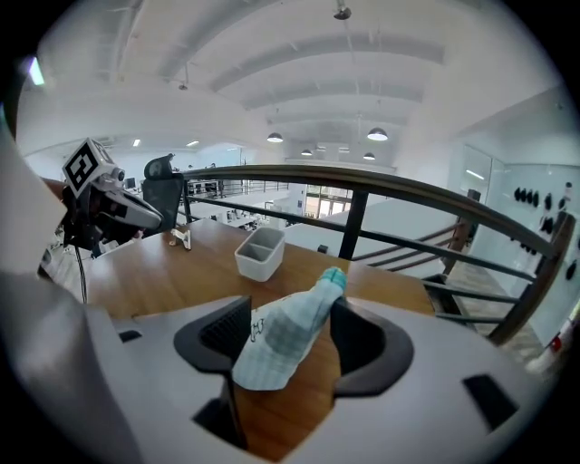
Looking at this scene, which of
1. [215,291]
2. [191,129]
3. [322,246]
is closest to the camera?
[215,291]

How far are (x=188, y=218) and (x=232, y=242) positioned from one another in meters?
1.043

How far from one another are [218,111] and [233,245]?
492.2 centimetres

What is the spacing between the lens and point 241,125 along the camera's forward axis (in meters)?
4.028

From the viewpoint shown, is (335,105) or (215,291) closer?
(215,291)

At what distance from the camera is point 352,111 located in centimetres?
329.1

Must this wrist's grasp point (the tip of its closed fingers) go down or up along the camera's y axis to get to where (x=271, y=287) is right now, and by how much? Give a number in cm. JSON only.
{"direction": "down", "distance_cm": 8.4}

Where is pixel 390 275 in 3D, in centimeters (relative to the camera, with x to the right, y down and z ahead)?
(30.5, 14.5, 34.9)

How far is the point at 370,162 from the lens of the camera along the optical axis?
16.768 feet

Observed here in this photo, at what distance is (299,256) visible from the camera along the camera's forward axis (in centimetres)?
43.3

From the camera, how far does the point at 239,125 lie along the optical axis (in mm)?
3969

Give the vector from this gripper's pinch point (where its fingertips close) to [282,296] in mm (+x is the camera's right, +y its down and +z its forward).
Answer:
(-10, 94, 168)

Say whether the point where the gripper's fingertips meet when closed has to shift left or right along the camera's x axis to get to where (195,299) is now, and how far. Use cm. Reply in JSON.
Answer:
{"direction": "left", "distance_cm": 19.5}

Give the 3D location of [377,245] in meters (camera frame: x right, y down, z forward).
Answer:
(1.300, 0.249, 1.822)

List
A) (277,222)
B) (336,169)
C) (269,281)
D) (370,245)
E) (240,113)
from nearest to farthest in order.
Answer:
(269,281) < (336,169) < (370,245) < (240,113) < (277,222)

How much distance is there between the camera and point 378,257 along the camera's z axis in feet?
6.004

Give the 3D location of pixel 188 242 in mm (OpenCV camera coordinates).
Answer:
(-378, 52, 438)

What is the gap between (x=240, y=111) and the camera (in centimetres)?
370.4

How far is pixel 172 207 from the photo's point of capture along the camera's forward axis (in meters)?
0.789

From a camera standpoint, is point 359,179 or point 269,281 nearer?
point 269,281

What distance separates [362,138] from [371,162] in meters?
1.187

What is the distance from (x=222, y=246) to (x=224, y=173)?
1.598 feet

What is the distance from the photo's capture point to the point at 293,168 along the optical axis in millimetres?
541

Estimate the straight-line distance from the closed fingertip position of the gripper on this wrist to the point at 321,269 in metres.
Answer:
0.291

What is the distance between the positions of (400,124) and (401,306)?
579.0cm

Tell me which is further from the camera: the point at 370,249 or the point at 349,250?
the point at 370,249

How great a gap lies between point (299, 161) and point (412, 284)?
267.55 inches
